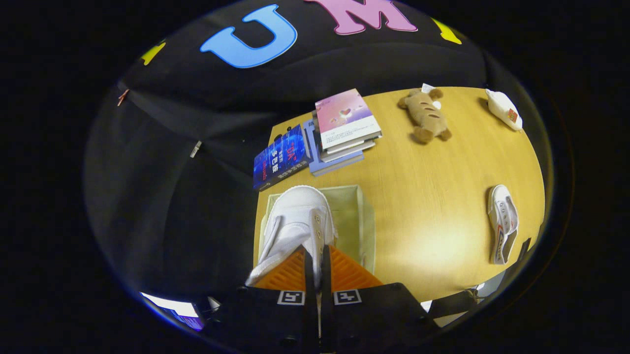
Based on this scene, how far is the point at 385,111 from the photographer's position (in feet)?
1.61

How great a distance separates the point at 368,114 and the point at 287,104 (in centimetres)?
40.7

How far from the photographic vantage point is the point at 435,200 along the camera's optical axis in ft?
1.06

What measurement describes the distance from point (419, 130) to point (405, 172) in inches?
5.61

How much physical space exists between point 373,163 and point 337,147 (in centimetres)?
12.1

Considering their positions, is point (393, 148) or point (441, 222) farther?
point (393, 148)

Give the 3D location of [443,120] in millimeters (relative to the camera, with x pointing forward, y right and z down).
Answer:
(323, 352, -206)

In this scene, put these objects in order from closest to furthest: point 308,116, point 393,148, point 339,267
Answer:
1. point 339,267
2. point 393,148
3. point 308,116

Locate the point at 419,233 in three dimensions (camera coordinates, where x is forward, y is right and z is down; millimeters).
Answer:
(315, 239, 137)

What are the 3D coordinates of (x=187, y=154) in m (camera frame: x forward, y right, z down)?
(0.635, -0.701, -0.179)

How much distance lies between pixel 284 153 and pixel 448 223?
0.53m

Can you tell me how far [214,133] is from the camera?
2.319ft

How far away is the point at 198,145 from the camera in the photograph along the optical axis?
0.68 m

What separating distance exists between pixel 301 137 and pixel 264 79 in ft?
1.11

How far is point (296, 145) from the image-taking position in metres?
0.49

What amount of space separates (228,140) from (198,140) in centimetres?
18.8

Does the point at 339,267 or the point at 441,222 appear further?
the point at 441,222

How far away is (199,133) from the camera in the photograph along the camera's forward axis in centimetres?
66.0

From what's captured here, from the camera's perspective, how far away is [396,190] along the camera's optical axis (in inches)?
15.10

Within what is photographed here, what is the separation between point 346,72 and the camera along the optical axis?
46.5 cm

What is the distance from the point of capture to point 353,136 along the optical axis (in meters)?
0.38

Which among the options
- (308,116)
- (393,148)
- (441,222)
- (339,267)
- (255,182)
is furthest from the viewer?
(308,116)

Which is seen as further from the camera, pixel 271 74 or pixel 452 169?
pixel 271 74
